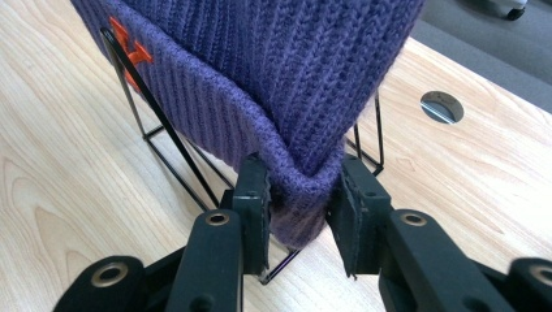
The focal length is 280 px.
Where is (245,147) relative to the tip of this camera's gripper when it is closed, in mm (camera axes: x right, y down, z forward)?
(-21, -10, 3)

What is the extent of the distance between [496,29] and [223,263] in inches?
69.31

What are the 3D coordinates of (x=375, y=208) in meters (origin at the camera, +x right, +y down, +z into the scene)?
(0.026, 0.014, 0.073)

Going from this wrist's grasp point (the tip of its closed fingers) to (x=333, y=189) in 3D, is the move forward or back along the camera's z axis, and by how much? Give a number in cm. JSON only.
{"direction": "back", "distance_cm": 2.3}

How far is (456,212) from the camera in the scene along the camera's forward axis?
26.2cm

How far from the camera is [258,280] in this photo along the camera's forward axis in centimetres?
22.9

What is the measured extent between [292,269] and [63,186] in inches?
8.91

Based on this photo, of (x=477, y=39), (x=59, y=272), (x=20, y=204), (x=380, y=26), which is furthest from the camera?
(x=477, y=39)

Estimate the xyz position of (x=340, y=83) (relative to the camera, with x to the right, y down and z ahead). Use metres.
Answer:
(0.016, -0.018, 0.071)

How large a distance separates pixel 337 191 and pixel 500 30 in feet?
5.63

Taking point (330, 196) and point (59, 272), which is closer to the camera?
point (330, 196)

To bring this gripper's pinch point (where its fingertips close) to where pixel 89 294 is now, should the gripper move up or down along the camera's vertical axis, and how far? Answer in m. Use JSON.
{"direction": "down", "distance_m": 0.018}

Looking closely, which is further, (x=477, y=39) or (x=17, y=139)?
(x=477, y=39)

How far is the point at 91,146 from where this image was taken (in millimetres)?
288

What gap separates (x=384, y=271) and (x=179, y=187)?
0.23 metres

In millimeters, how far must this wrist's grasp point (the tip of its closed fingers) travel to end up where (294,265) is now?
149

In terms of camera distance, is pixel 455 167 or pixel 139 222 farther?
pixel 455 167

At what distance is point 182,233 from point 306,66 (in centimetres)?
21.4

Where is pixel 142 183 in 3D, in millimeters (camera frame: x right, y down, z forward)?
(-127, 27, 269)

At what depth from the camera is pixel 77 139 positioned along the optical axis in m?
0.29

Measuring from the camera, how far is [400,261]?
6.1cm

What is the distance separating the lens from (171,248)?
23.9cm

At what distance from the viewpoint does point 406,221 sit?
2.63 inches

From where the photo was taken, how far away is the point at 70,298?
0.05 metres

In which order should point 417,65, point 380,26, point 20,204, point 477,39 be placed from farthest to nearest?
point 477,39, point 417,65, point 20,204, point 380,26

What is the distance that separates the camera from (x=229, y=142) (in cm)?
12.4
